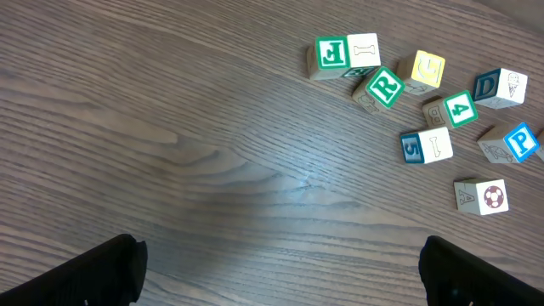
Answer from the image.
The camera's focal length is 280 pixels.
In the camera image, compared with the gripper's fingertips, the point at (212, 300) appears lower.
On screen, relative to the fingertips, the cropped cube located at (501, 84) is higher.
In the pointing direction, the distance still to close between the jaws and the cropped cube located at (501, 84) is 7.9 in.
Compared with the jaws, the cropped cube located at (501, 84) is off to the right.
